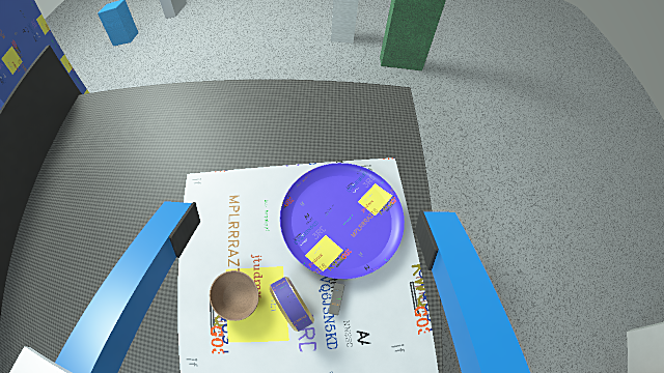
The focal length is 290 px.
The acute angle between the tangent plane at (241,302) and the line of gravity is 90 degrees.
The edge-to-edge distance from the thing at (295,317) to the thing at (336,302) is 27 mm.
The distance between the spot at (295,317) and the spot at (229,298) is 143 mm.
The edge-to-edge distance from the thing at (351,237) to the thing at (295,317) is 35 mm.
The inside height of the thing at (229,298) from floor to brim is 30 mm.
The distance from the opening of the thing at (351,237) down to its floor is 16 mm.
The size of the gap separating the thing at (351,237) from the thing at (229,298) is 79 mm.
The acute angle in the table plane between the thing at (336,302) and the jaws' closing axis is 80 degrees.
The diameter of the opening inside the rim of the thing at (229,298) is 80 mm.
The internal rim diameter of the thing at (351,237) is 222 mm.
